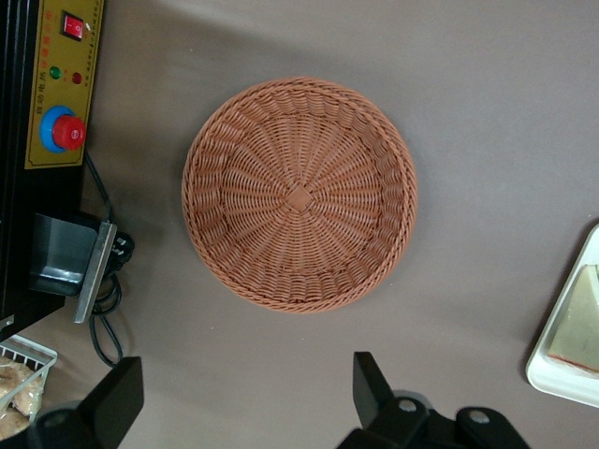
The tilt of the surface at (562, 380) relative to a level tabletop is 2°.
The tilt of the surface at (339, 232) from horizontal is 0°.
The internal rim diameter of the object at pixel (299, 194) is 27.6 cm.
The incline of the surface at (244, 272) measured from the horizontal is 53°.
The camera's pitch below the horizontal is 76°.
